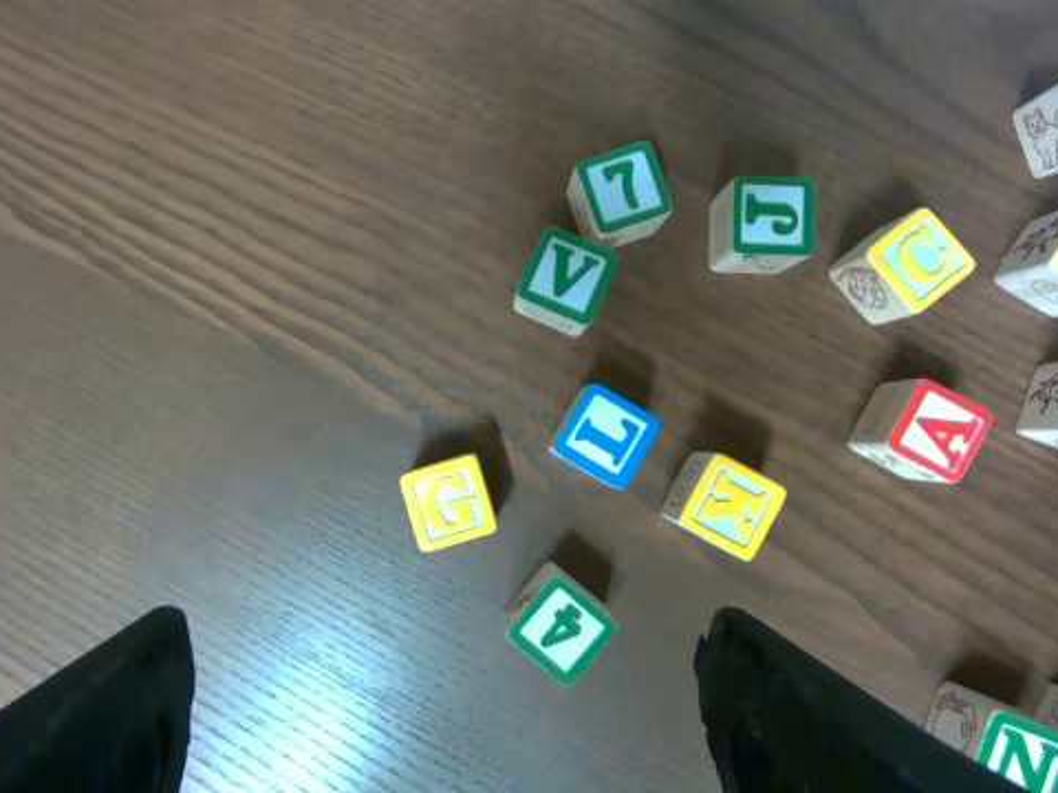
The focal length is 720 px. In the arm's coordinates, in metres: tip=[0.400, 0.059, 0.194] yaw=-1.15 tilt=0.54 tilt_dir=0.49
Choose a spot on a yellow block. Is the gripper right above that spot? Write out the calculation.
Yellow block: at (446, 492)
Going straight down, the gripper lands at: (453, 525)
Gap right in the picture ≈ -0.003 m
Gap up in the picture ≈ 0.013 m
Picture right, in the arm's axes = (cos(yaw), sin(yaw)) = (cos(-1.15), sin(-1.15)) = (0.408, -0.913)
Picture up, in the arm's axes = (-sin(yaw), cos(yaw)) = (0.913, 0.408)
Move = gap right × picture right + gap up × picture up = -0.003 × (0.408, -0.913) + 0.013 × (0.913, 0.408) = (0.011, 0.008) m
Target = tip + move = (0.400, 0.059) + (0.011, 0.008) = (0.411, 0.067) m
Distance to move = √(0.011² + 0.008²) = 0.014 m
Lined up (within 0.02 m)? 0.014 < 0.02, so yes
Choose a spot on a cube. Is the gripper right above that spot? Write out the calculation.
Cube: at (907, 263)
Going straight down, the gripper lands at: (453, 525)
Gap right in the picture ≈ 0.166 m
Gap up in the picture ≈ 0.099 m
Picture right, in the arm's axes = (cos(yaw), sin(yaw)) = (cos(-1.15), sin(-1.15)) = (0.408, -0.913)
Picture up, in the arm's axes = (-sin(yaw), cos(yaw)) = (0.913, 0.408)
Move = gap right × picture right + gap up × picture up = 0.166 × (0.408, -0.913) + 0.099 × (0.913, 0.408) = (0.158, -0.111) m
Target = tip + move = (0.400, 0.059) + (0.158, -0.111) = (0.558, -0.052) m
Distance to move = √(0.158² + (-0.111)²) = 0.193 m
Lined up (within 0.02 m)? 0.193 ≥ 0.02, so no
